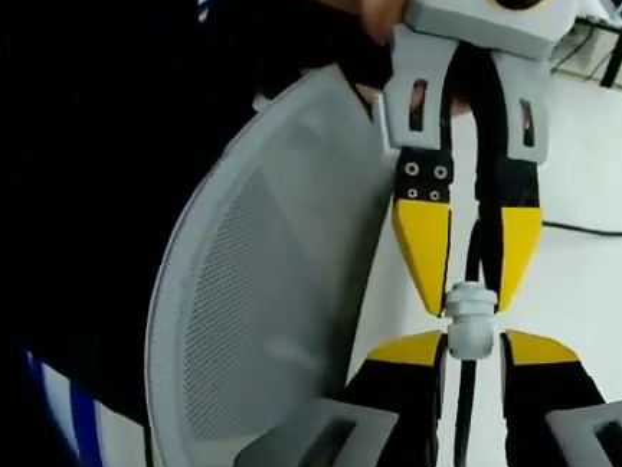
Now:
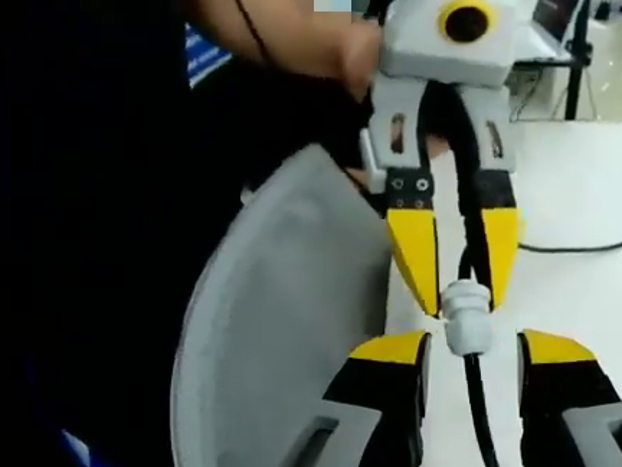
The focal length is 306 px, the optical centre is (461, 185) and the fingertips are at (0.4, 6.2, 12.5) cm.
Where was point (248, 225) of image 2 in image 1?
[245, 149]
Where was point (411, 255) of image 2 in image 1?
[419, 254]
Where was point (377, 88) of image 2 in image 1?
[399, 44]
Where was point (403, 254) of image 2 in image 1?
[411, 248]
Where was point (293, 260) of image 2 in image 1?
[288, 189]
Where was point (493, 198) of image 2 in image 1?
[516, 193]
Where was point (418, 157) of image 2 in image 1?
[438, 138]
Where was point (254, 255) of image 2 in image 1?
[247, 180]
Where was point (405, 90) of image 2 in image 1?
[432, 51]
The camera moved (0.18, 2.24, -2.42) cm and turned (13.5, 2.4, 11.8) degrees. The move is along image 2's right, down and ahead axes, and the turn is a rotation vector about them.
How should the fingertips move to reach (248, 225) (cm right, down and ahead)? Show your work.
Match in image 1: (245, 149)
Lens distortion: too large to triangulate
Depth ≈ 23.4 cm
Right of the camera ≈ -19.9 cm
Down from the camera ≈ 3.7 cm
Offset = (right, down, depth) - fingertips = (-19.9, 3.7, 23.4) - (0.4, 6.2, 12.5) = (-20.3, -2.5, 10.9) cm
Between the fingers? no
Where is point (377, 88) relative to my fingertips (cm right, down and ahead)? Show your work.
Match in image 1: (399, 44)
Lens distortion: too large to triangulate
Depth ≈ 16.2 cm
Right of the camera ≈ -4.7 cm
Down from the camera ≈ -5.5 cm
Offset = (right, down, depth) - fingertips = (-4.7, -5.5, 16.2) - (0.4, 6.2, 12.5) = (-5.1, -11.7, 3.7) cm
Between the fingers? no
